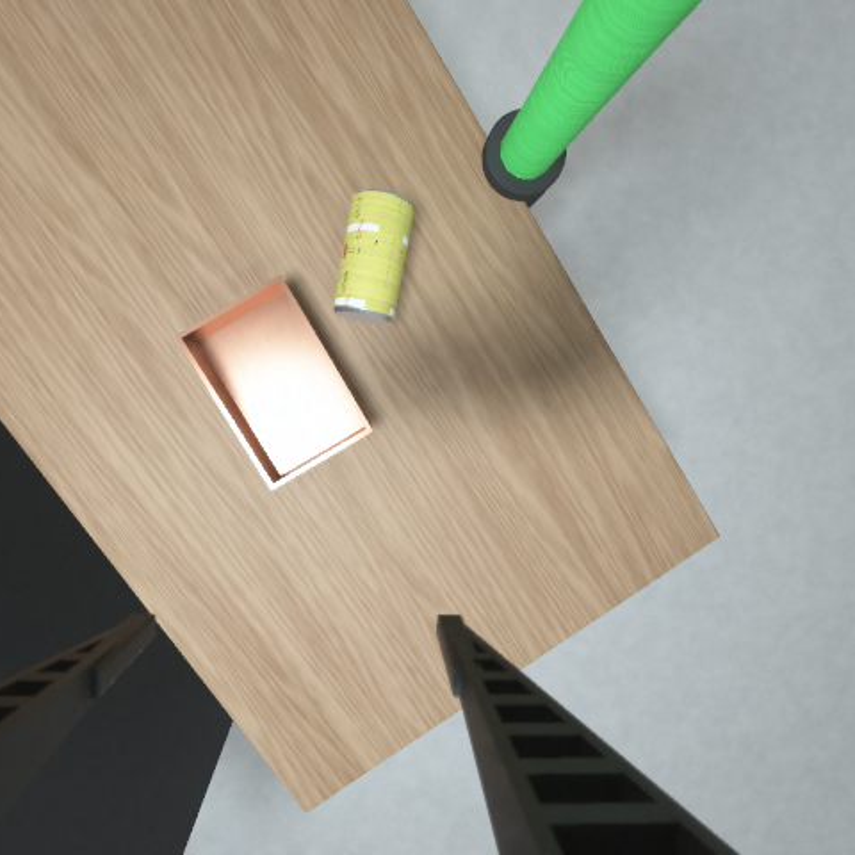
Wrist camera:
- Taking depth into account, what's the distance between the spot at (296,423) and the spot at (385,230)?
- 22.5 cm
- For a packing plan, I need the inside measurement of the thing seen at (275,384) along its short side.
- 11.3 cm
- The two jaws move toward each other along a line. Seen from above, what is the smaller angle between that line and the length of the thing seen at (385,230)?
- 80°
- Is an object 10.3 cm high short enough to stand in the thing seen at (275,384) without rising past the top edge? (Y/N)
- N
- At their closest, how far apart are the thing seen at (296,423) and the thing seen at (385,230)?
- 2.9 cm
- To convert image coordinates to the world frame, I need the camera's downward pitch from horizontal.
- 80°
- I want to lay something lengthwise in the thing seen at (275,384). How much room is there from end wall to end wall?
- 17.4 cm
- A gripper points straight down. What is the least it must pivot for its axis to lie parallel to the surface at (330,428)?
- 90°
